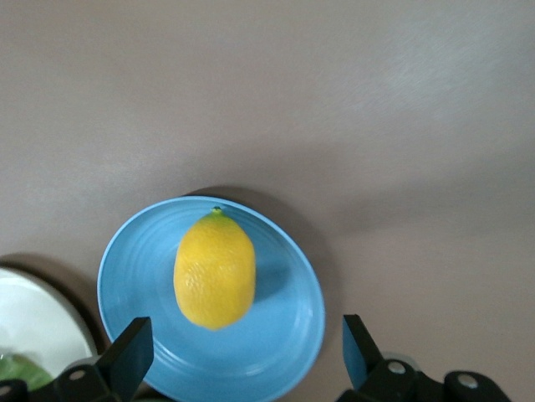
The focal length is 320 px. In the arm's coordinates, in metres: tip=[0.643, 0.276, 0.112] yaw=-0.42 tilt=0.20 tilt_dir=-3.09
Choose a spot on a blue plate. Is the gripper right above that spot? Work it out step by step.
Blue plate: at (255, 359)
Spot straight below the gripper: (279, 246)
Gap right in the image ≈ -0.022 m
Gap up in the image ≈ -0.114 m
Image right, in the arm's axes = (cos(yaw), sin(yaw)) = (cos(-0.42), sin(-0.42)) = (0.913, -0.408)
Image up, in the arm's axes = (-sin(yaw), cos(yaw)) = (0.408, 0.913)
Move = gap right * image right + gap up * image up = -0.022 * (0.913, -0.408) + (-0.114) * (0.408, 0.913) = (-0.067, -0.095) m
Goal = tip + move = (0.643, 0.276) + (-0.067, -0.095) = (0.576, 0.181) m
Distance to move = sqrt((-0.067)^2 + (-0.095)^2) = 0.116 m
Lined up (within 0.02 m)? 0.116 >= 0.02, so no
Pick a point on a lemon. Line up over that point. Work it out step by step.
Lemon: at (214, 263)
Spot straight below the gripper: (279, 246)
Gap right in the image ≈ -0.039 m
Gap up in the image ≈ 0.002 m
Image right, in the arm's axes = (cos(yaw), sin(yaw)) = (cos(-0.42), sin(-0.42)) = (0.913, -0.408)
Image up, in the arm's axes = (-sin(yaw), cos(yaw)) = (0.408, 0.913)
Move = gap right * image right + gap up * image up = -0.039 * (0.913, -0.408) + 0.002 * (0.408, 0.913) = (-0.035, 0.018) m
Goal = tip + move = (0.643, 0.276) + (-0.035, 0.018) = (0.608, 0.294) m
Distance to move = sqrt((-0.035)^2 + 0.018^2) = 0.039 m
Lined up before moving (within 0.02 m)? 0.039 >= 0.02, so no
